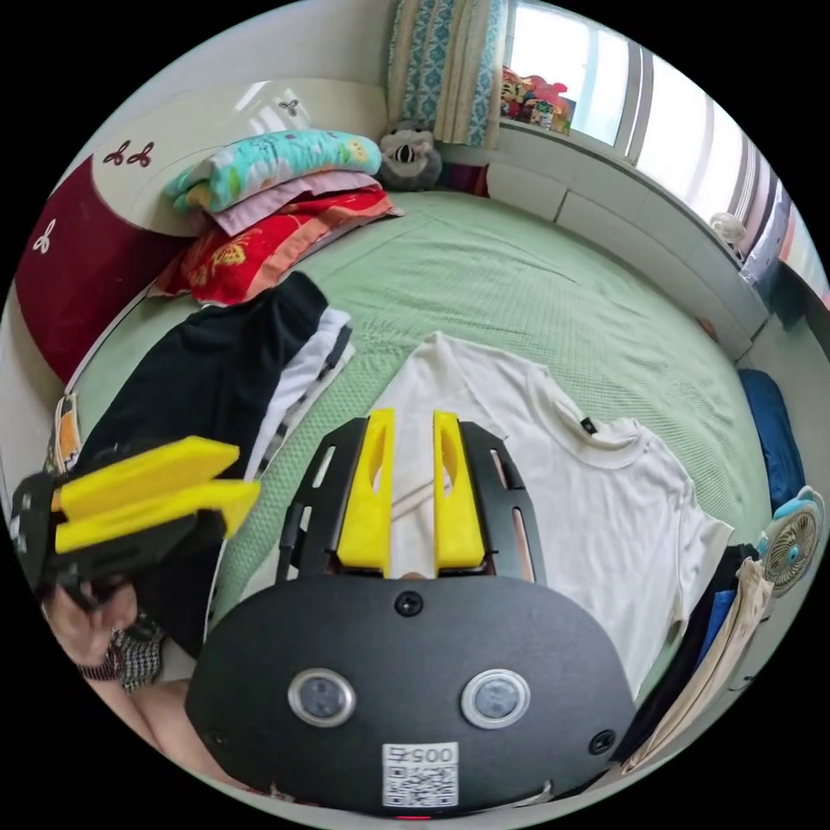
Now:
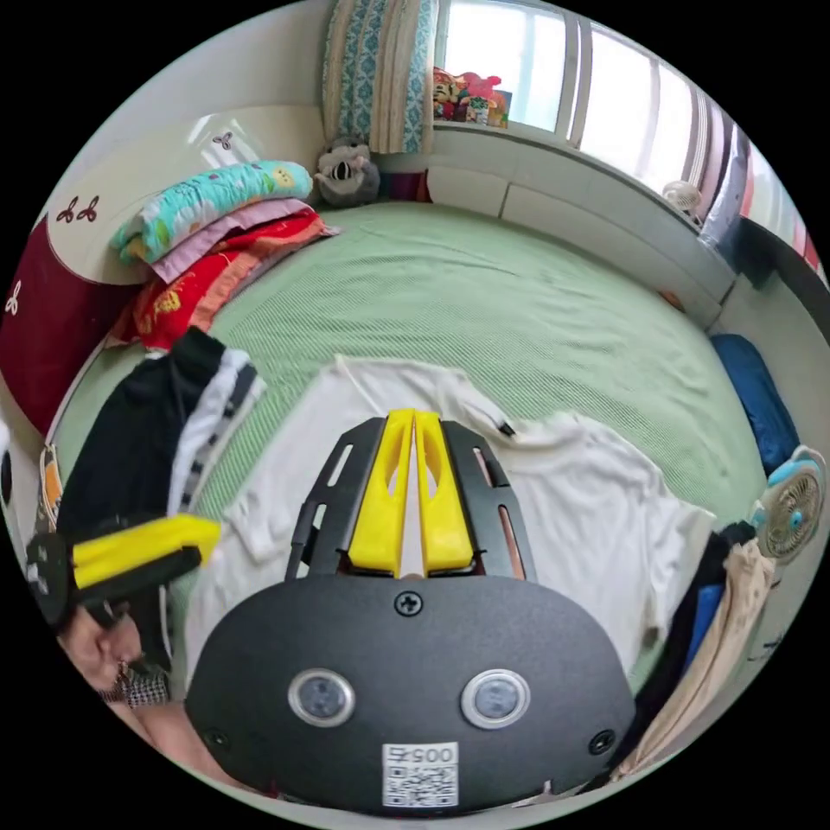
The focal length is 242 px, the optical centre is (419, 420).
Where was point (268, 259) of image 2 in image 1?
[338, 229]
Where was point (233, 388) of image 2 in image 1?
[333, 347]
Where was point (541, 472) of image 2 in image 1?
[610, 469]
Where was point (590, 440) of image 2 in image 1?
[645, 446]
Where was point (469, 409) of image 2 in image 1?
[556, 403]
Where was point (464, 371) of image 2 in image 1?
[547, 367]
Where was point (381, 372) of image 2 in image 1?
[476, 356]
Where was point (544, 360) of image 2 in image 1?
[608, 369]
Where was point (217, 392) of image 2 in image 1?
[317, 348]
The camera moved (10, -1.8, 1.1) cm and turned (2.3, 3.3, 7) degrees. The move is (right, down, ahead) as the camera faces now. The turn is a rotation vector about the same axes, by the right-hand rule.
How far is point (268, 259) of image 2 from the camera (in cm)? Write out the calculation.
Same point in image 1: (338, 229)
Lens distortion: too large to triangulate
Depth ~ 49.2 cm
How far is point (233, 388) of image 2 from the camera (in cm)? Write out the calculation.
Same point in image 1: (333, 347)
Lens distortion: too large to triangulate
Depth ~ 23.6 cm
